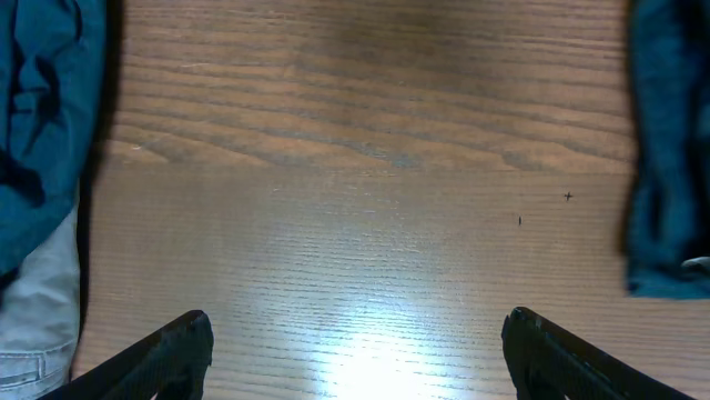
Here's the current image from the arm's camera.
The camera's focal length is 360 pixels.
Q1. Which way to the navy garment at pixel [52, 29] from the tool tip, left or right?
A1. left

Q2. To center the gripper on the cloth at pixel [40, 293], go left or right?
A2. left

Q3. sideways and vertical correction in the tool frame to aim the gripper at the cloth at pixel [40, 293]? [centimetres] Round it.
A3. left 21 centimetres, down 9 centimetres

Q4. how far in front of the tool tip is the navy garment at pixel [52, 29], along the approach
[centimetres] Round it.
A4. 18 centimetres

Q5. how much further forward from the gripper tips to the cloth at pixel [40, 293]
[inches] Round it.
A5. 5 inches

